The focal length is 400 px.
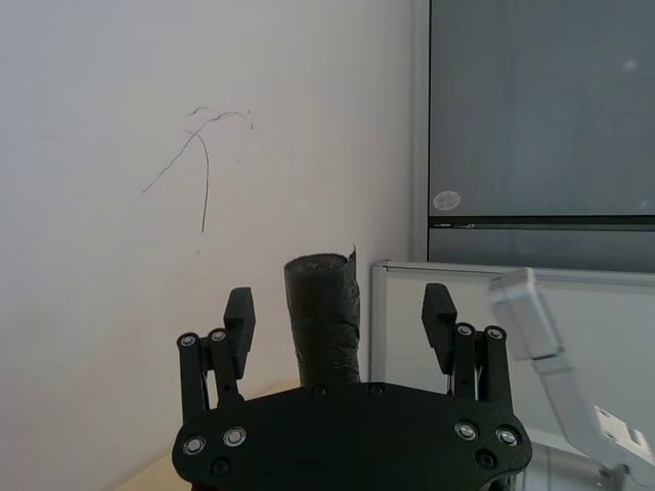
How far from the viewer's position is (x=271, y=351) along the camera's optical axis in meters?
0.554

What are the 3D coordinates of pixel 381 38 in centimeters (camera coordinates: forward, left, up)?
(74.6, -10.2, 38.9)

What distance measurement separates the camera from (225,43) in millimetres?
413

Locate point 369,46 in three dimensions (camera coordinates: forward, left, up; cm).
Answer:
(70.5, -7.6, 35.3)

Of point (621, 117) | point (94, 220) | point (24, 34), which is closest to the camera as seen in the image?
point (24, 34)

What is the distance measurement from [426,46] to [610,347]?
2.412 feet

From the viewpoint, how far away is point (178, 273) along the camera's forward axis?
1.316ft

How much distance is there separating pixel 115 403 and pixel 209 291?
138 mm

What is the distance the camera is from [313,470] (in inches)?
3.91

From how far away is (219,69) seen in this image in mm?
408

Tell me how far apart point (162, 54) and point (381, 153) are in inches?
20.07

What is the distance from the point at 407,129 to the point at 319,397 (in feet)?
2.860

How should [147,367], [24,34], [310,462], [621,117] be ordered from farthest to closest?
[621,117]
[147,367]
[24,34]
[310,462]

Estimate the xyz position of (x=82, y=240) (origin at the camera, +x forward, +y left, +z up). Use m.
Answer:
(0.314, 0.192, 0.005)

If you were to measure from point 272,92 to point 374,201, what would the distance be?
0.349 m

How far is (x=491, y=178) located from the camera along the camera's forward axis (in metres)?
0.921

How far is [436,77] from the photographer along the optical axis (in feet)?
3.149

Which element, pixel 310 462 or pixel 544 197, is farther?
pixel 544 197

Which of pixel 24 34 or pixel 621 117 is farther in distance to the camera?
pixel 621 117

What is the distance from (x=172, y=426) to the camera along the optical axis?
0.431m

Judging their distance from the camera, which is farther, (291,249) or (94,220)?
(291,249)

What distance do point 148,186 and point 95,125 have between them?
6.6 cm

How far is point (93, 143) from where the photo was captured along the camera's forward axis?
0.311m
